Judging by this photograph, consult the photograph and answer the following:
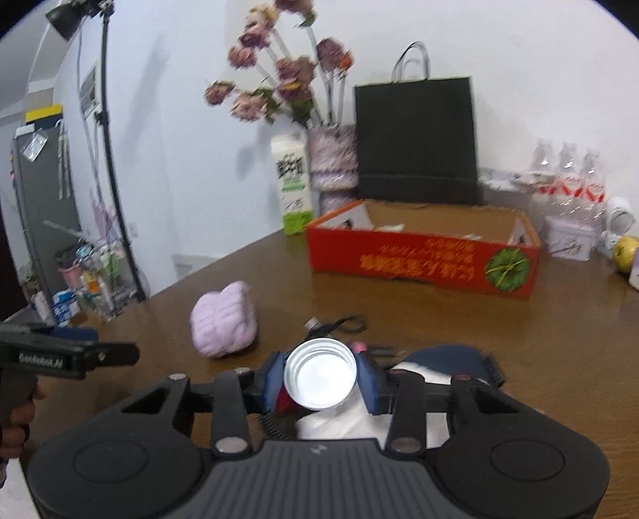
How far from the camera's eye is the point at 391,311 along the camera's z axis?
32.7cm

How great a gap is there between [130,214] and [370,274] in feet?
4.935

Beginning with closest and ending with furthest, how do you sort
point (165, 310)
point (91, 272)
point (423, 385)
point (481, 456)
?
point (481, 456) < point (423, 385) < point (165, 310) < point (91, 272)

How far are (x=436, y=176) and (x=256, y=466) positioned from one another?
1.889 feet

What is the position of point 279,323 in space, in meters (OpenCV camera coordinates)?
(-0.046, 0.041, 0.331)

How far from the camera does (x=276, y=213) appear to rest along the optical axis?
2.885 feet

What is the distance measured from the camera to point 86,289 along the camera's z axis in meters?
1.583

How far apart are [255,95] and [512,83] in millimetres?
561

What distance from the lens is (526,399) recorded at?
0.181 m

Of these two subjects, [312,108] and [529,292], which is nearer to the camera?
[529,292]

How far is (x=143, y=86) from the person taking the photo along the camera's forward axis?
0.926m

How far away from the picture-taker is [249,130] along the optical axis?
0.796 metres

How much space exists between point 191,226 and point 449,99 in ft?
3.377

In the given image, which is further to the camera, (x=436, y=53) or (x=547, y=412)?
(x=436, y=53)

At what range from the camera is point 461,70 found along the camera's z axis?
1.524 ft

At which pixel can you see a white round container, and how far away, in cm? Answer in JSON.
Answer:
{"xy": [320, 373], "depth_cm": 14.3}

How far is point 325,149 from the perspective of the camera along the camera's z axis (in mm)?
585

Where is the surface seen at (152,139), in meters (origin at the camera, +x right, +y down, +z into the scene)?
(-0.731, -0.647, 1.027)
